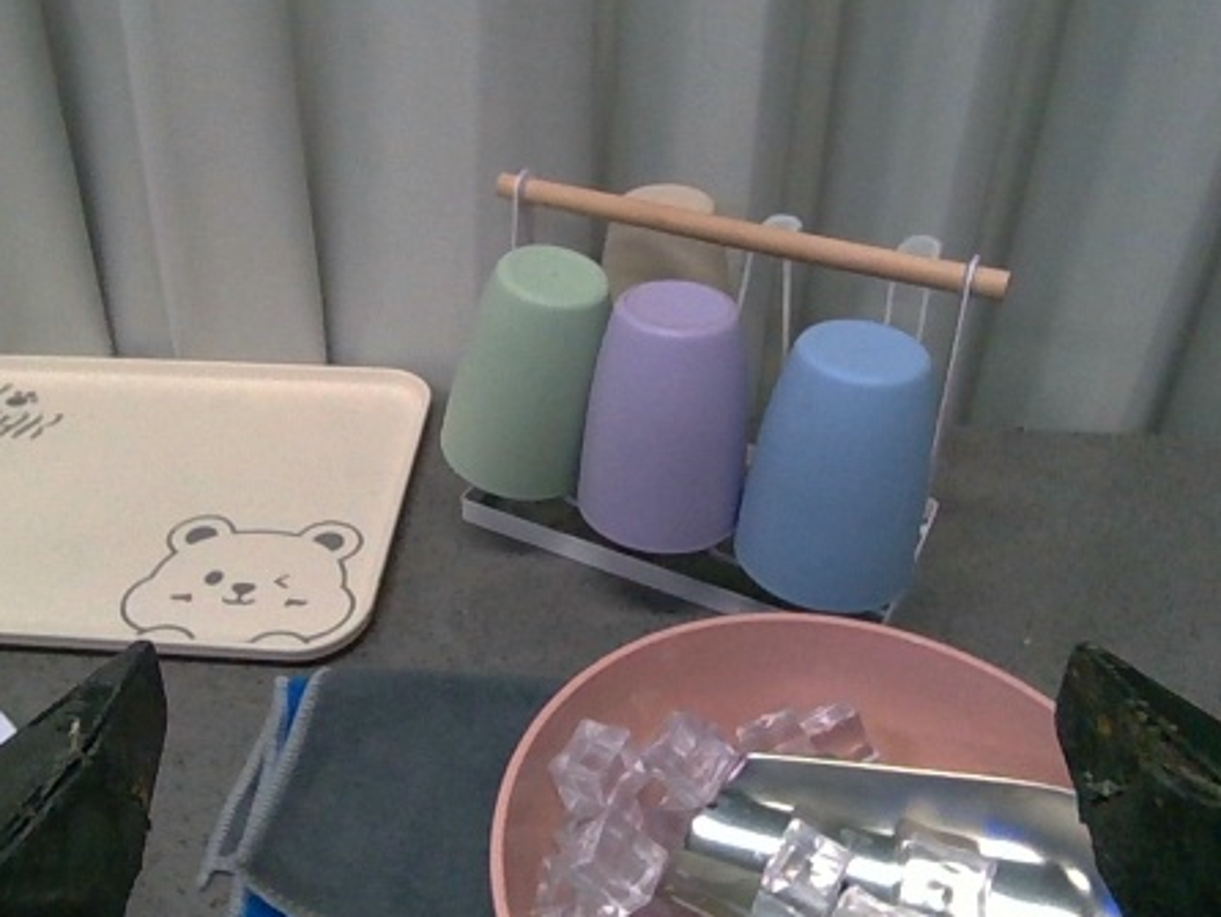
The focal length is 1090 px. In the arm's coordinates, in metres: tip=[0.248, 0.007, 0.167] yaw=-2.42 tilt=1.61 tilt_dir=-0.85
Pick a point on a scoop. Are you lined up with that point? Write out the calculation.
Scoop: pixel (1049, 890)
Where the gripper would land if lowered vertically: below the picture
Error right in the picture ≈ 0.135 m
Error up in the picture ≈ 0.123 m
Picture right, in the arm's axes = (cos(yaw), sin(yaw)) = (cos(-2.42), sin(-2.42)) = (-0.751, -0.661)
Picture up, in the arm's axes = (-sin(yaw), cos(yaw)) = (0.661, -0.751)
Move = error right * picture right + error up * picture up = 0.135 * (-0.751, -0.661) + 0.123 * (0.661, -0.751) = (-0.020, -0.182) m
New position = tip + move = (0.248, 0.007) + (-0.020, -0.182) = (0.228, -0.175) m
Length of the move = sqrt((-0.020)^2 + (-0.182)^2) = 0.183 m
Lined up (within 0.02 m)? 0.183 >= 0.02, so no
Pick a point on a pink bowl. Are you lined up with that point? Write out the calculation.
Pink bowl: pixel (940, 713)
Where the gripper would land if lowered vertically: below the picture
Error right in the picture ≈ 0.137 m
Error up in the picture ≈ 0.207 m
Picture right, in the arm's axes = (cos(yaw), sin(yaw)) = (cos(-2.42), sin(-2.42)) = (-0.751, -0.661)
Picture up, in the arm's axes = (-sin(yaw), cos(yaw)) = (0.661, -0.751)
Move = error right * picture right + error up * picture up = 0.137 * (-0.751, -0.661) + 0.207 * (0.661, -0.751) = (0.034, -0.246) m
New position = tip + move = (0.248, 0.007) + (0.034, -0.246) = (0.282, -0.239) m
Length of the move = sqrt(0.034^2 + (-0.246)^2) = 0.248 m
Lined up (within 0.02 m)? 0.248 >= 0.02, so no
